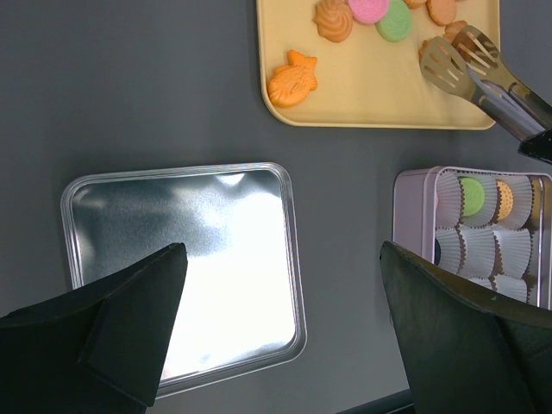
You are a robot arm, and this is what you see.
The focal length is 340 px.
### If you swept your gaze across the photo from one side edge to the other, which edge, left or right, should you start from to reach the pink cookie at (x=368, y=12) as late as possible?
Left

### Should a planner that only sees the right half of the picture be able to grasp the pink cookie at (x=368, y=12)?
Yes

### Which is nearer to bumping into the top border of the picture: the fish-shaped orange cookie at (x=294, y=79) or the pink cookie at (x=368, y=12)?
The pink cookie

